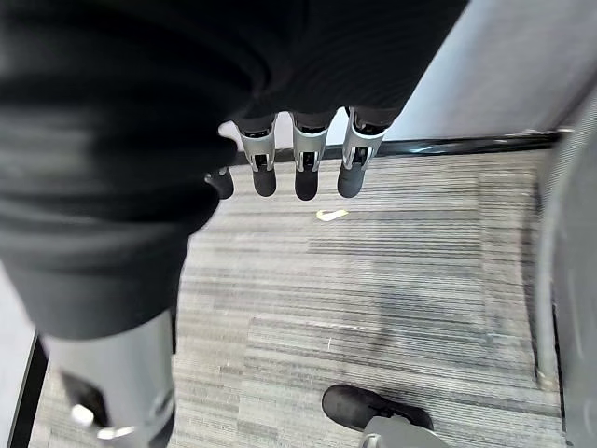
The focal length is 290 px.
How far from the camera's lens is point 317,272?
2.082ft

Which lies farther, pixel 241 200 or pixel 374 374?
pixel 241 200

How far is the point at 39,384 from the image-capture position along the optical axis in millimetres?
732

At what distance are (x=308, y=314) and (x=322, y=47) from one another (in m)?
0.586

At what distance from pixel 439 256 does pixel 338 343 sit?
0.262 m

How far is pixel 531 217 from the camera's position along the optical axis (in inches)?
21.33

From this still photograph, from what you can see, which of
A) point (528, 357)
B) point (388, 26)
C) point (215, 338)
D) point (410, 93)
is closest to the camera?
point (388, 26)

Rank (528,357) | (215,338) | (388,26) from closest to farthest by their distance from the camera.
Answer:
(388,26)
(528,357)
(215,338)

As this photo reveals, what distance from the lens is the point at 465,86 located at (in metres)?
0.467

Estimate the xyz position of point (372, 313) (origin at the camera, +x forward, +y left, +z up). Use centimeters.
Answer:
(57.8, -17.3, -14.7)

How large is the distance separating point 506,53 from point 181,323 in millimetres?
766

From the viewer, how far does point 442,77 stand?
455 mm

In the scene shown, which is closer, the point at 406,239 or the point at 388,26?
the point at 388,26

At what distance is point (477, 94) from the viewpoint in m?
0.483

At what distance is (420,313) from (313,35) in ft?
1.907

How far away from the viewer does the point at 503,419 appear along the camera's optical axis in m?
0.473

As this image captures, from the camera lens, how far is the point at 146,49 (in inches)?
1.71

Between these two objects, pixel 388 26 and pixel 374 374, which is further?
pixel 374 374

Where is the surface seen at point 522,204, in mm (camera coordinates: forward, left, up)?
(558, -451, 63)

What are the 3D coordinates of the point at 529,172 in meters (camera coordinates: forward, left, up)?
(0.571, -0.474, 0.128)

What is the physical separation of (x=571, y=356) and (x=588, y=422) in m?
0.093

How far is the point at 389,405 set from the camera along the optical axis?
1.682ft

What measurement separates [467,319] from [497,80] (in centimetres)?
39.2
